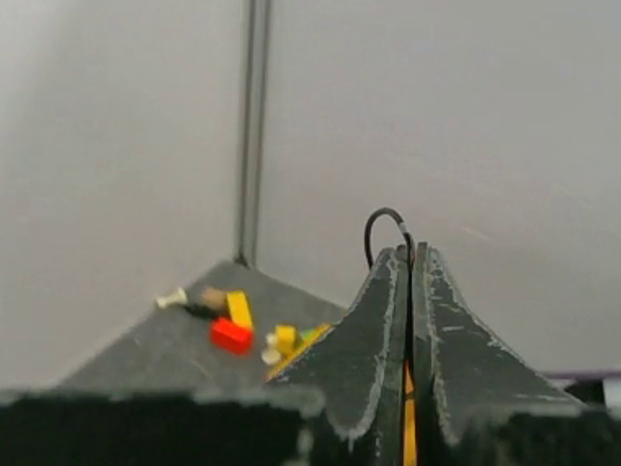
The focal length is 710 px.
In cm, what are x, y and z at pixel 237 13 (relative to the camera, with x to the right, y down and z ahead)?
(-9.7, -29.9, 96.3)

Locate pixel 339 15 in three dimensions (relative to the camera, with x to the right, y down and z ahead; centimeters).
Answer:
(3.9, -28.9, 92.2)

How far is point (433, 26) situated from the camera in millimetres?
859

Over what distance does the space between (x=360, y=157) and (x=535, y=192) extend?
256 millimetres

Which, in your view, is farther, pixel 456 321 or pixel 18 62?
pixel 18 62

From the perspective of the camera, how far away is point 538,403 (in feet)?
0.23

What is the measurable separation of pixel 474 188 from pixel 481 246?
8.5 cm

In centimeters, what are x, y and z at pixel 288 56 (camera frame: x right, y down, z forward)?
(-2.9, -24.9, 99.2)

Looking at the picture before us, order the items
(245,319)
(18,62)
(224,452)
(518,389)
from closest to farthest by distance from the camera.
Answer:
1. (224,452)
2. (518,389)
3. (18,62)
4. (245,319)

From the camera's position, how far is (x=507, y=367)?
0.08 meters

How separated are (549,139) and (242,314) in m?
0.48

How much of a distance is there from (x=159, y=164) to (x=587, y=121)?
542mm

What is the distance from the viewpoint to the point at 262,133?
1.07 m

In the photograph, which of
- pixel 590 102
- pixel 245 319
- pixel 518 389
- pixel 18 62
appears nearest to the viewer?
pixel 518 389

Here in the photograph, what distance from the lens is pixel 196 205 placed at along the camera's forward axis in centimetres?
104.2

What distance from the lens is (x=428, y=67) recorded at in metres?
0.89

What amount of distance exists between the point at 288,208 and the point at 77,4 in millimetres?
470

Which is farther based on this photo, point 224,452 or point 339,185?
point 339,185

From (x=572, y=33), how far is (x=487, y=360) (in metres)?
0.78

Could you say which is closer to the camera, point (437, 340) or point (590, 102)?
point (437, 340)

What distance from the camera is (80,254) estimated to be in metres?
0.87

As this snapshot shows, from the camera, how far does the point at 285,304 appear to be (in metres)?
1.06

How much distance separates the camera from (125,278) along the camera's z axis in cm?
95.9
